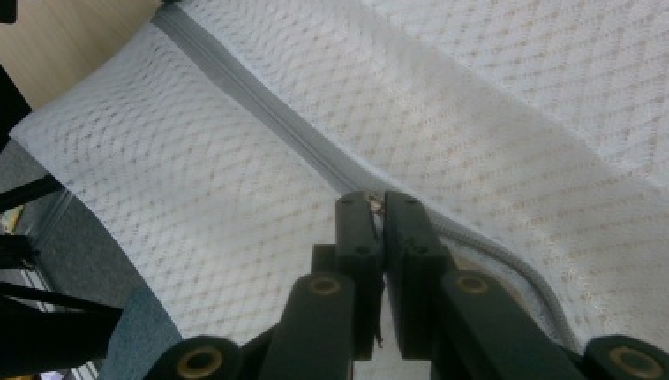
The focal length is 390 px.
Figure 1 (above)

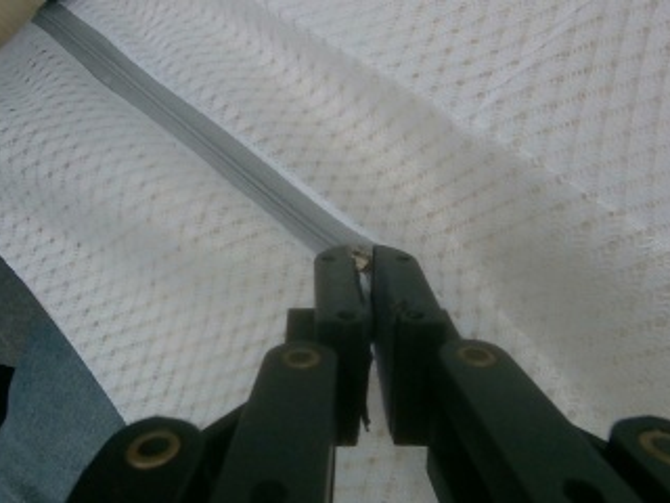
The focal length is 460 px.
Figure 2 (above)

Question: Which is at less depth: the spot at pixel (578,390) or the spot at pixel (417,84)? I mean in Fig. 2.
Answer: spot at pixel (578,390)

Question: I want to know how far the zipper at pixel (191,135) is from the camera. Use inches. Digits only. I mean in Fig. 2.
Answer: 6.9

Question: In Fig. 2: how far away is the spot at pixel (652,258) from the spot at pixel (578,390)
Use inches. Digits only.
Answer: 1.7

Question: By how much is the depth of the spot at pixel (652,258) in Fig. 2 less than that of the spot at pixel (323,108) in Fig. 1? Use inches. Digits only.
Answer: 1.3

